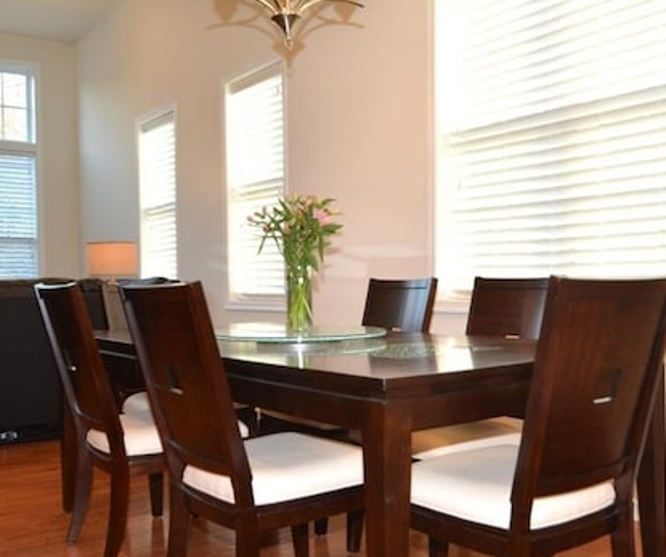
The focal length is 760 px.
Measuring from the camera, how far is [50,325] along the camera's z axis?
106 inches

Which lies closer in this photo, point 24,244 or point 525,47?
point 525,47

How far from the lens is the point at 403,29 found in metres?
4.19

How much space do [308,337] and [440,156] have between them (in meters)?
1.95

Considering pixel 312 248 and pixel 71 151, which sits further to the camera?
pixel 71 151

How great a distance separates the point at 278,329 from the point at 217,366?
91 cm

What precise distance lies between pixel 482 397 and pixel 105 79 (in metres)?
7.06

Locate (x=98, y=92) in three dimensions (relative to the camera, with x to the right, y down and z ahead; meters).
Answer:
(-2.44, -1.94, 8.00)

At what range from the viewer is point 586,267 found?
3.27 m

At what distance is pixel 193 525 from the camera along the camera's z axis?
118 inches

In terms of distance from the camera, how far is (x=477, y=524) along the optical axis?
5.49 feet

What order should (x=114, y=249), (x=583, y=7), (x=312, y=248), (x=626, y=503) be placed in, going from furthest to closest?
(x=114, y=249) > (x=583, y=7) > (x=312, y=248) > (x=626, y=503)

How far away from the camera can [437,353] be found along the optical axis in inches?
80.2

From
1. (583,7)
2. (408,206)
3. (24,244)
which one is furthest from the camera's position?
(24,244)

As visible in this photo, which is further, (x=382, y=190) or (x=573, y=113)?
(x=382, y=190)

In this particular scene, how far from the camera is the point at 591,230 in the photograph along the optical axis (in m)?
3.25

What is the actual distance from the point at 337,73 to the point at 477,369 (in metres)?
3.36

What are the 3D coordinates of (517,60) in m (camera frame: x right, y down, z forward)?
(0.87, -1.03, 3.60)

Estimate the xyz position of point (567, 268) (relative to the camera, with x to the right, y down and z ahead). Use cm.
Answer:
(104, -4, 336)

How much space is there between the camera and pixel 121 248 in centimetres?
632

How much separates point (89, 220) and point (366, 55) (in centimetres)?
485

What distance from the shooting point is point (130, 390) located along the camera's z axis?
3.45 metres

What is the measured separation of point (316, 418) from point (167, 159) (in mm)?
5457
